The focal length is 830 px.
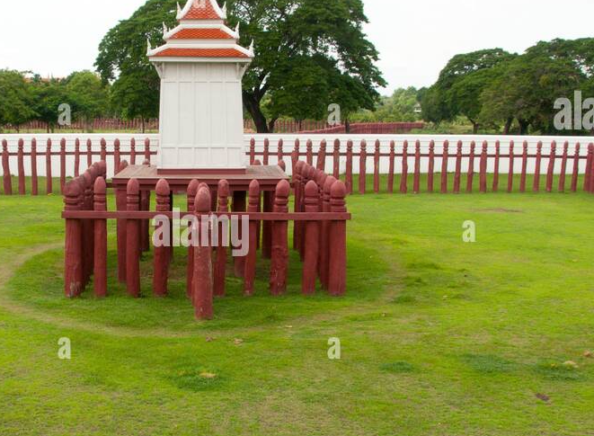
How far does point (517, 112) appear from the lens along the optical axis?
34.2 meters

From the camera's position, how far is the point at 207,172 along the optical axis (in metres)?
10.9

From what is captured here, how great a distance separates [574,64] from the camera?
38.0 metres

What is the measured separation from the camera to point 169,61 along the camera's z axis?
35.4 ft

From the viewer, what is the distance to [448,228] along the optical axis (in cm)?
1495

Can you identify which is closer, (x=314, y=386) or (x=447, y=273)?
(x=314, y=386)

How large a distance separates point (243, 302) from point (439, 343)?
2327 millimetres

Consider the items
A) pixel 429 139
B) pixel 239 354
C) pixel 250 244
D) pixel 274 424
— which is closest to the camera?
pixel 274 424

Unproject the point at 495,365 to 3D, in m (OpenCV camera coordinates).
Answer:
(1.62, 1.22, 7.03)

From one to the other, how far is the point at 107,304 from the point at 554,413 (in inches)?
187

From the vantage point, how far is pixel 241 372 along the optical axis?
6602 millimetres

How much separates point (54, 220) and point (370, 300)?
7.83 metres

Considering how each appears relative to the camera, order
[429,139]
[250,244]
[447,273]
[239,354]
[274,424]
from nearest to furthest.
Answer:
1. [274,424]
2. [239,354]
3. [250,244]
4. [447,273]
5. [429,139]

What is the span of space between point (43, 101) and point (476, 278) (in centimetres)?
3781

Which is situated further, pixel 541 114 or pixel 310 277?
pixel 541 114

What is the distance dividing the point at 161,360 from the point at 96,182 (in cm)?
305

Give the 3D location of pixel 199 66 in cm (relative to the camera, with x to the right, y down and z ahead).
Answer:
(-127, -196, 1089)

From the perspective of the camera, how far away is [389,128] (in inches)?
1905

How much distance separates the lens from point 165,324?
803 centimetres

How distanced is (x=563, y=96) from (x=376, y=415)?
30.4 m

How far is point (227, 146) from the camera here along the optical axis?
10976mm

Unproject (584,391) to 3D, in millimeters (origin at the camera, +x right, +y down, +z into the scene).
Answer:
(2139, 1305, 6464)

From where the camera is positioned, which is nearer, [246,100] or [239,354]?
[239,354]
